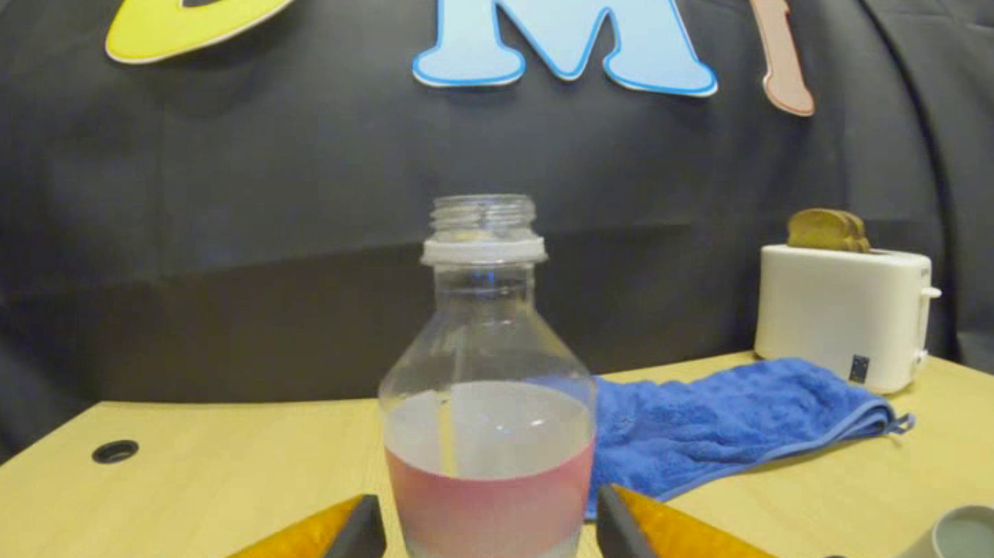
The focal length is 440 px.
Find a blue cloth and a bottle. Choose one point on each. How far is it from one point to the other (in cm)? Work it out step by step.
Blue cloth: pixel (682, 433), depth ≈ 30.9 cm
Bottle: pixel (487, 388), depth ≈ 10.0 cm
Gap in the image plane ≈ 18.8 cm
Depth gap = 30.9 - 10.0 = 20.9 cm
Total distance = √(gap in the image plane² + depth gap²) = √(18.8² + 20.9²) = 28.1 cm
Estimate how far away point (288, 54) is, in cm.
36.6
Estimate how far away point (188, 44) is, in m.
0.335
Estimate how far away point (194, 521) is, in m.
0.239
